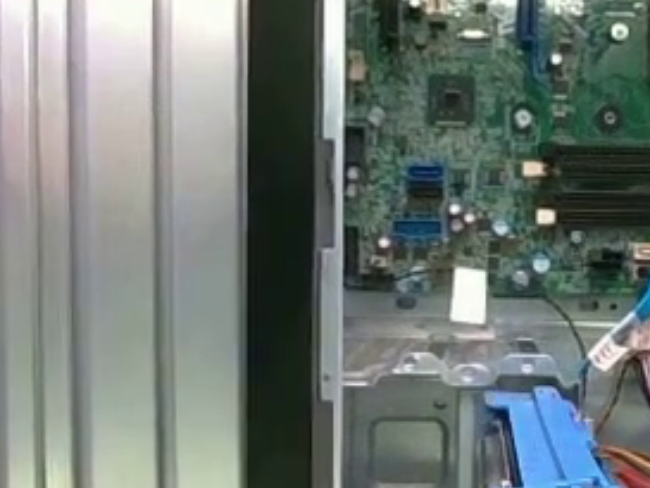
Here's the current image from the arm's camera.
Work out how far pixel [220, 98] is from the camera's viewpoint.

Roughly 45.7 centimeters.

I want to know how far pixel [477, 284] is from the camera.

Maybe 37.2 centimeters.

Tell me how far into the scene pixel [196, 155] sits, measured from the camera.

Approximately 45.9 centimeters.

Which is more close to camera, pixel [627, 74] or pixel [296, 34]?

Should be pixel [296, 34].

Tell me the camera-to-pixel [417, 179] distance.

Depth: 41.7 centimeters.

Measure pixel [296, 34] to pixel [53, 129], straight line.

It comes to 22.7 centimeters.

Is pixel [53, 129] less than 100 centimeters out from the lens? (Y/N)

Y

